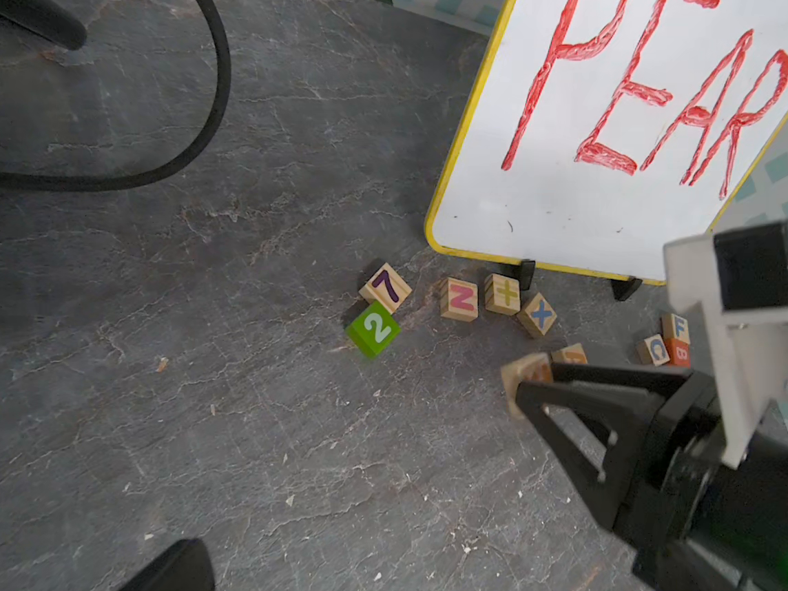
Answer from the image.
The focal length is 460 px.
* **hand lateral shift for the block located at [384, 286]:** 0.034 m left.
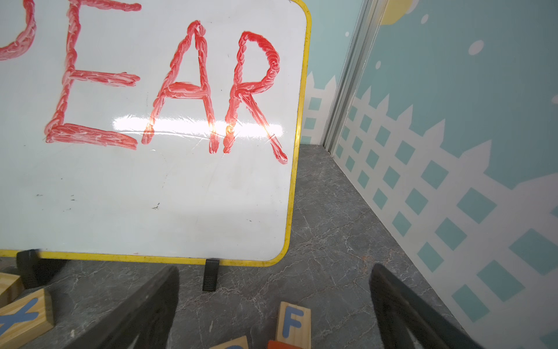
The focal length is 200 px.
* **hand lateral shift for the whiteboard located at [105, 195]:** 0.161 m left.
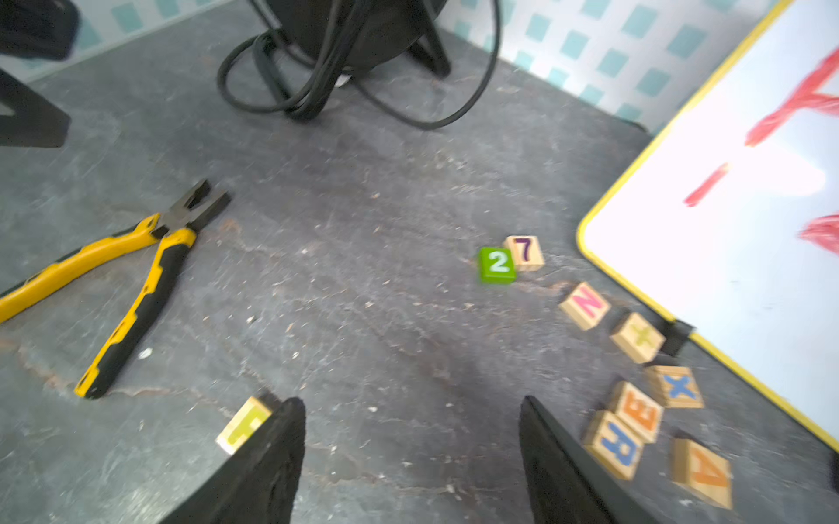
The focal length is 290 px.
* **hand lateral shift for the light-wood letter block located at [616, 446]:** 0.148 m right.
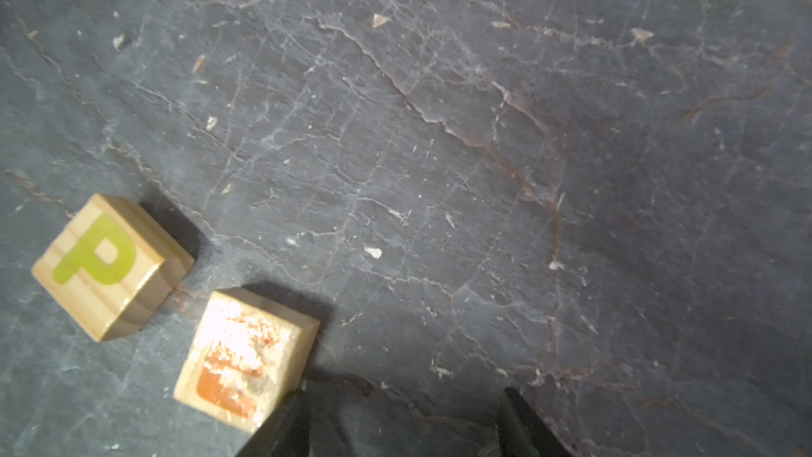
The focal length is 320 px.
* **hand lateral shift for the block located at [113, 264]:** 0.086 m left.
